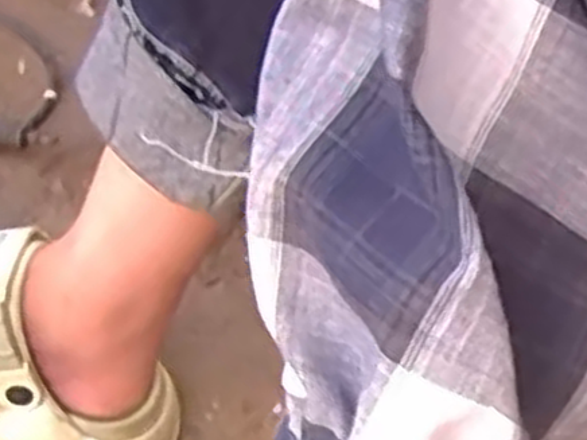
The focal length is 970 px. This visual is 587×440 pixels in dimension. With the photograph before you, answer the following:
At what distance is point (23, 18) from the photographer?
2.969 ft

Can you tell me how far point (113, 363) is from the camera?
0.527m

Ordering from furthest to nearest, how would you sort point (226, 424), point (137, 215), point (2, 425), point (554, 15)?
point (226, 424) > point (2, 425) > point (137, 215) > point (554, 15)

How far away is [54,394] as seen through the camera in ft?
1.730

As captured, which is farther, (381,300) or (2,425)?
(2,425)

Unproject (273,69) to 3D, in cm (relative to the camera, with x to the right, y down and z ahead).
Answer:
(-0.7, -5.3, 34.1)

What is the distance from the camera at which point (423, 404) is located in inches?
11.77

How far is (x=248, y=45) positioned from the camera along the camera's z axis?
1.305 feet

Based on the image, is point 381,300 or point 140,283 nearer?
point 381,300

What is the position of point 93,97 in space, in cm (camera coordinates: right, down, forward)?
(-9.3, -5.7, 44.3)

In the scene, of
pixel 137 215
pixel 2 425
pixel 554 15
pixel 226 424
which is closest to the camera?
pixel 554 15

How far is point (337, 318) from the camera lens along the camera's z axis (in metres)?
0.339

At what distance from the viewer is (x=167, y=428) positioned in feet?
1.846

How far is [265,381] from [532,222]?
0.340 m

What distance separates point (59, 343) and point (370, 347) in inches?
8.85

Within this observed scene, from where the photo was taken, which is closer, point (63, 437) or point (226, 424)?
point (63, 437)

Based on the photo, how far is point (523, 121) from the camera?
322 mm

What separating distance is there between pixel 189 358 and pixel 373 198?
340 mm

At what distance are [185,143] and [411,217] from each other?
14.6 cm

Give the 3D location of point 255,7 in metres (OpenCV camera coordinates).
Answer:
(-0.016, -0.087, 0.390)

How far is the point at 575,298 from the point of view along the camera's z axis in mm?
342

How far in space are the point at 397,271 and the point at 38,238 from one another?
0.903 feet

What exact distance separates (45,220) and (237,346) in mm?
188
